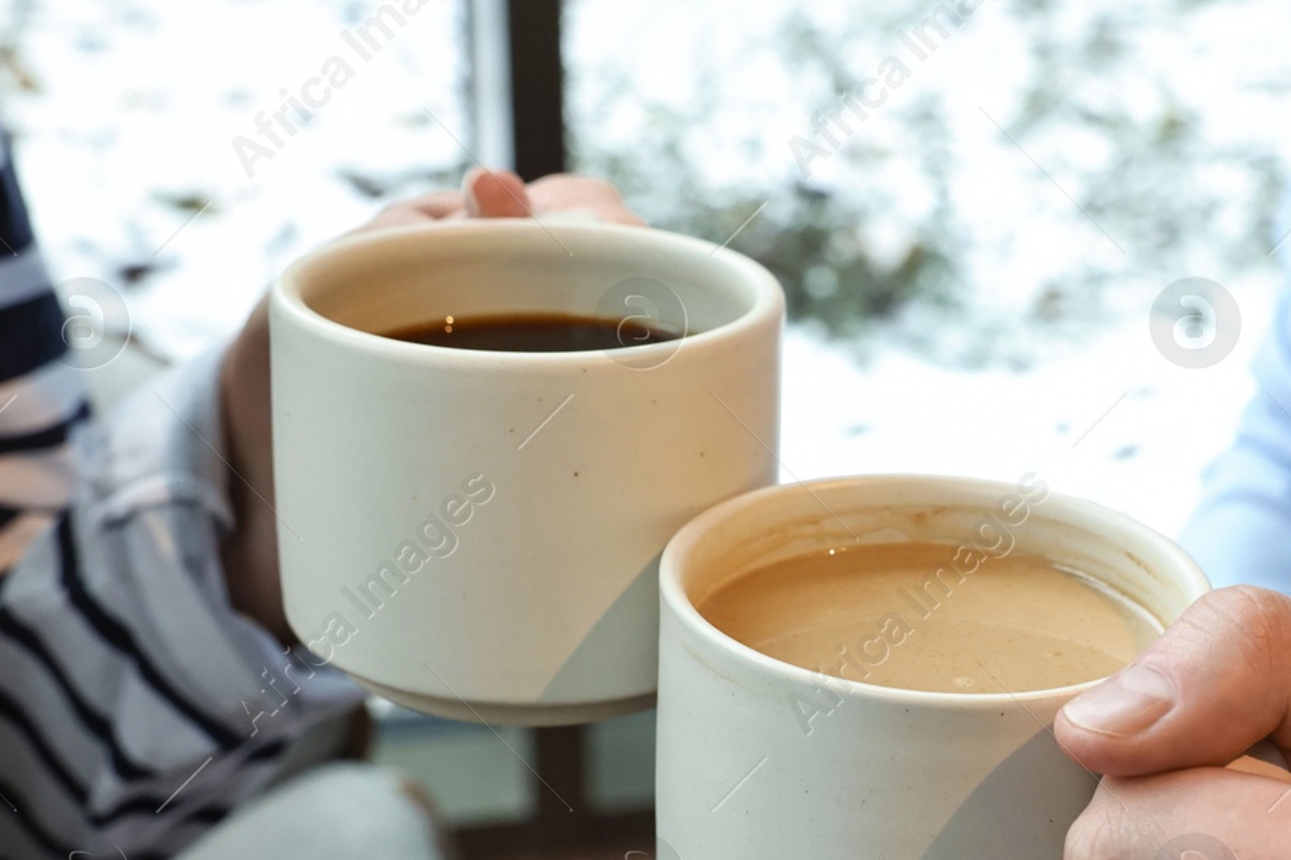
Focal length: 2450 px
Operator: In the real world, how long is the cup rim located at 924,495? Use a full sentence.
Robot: At its longest, the cup rim located at 924,495 measures roughly 86 mm.
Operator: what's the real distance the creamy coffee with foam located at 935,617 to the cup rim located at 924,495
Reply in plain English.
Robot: Straight-line distance, the creamy coffee with foam located at 935,617 to the cup rim located at 924,495: 23 mm.
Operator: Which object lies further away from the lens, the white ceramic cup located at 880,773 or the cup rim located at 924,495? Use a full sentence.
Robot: Of the white ceramic cup located at 880,773 and the cup rim located at 924,495, the camera is farther from the cup rim.
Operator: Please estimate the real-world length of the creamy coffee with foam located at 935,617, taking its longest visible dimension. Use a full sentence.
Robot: A ruler laid along the creamy coffee with foam located at 935,617 would read about 75 mm.
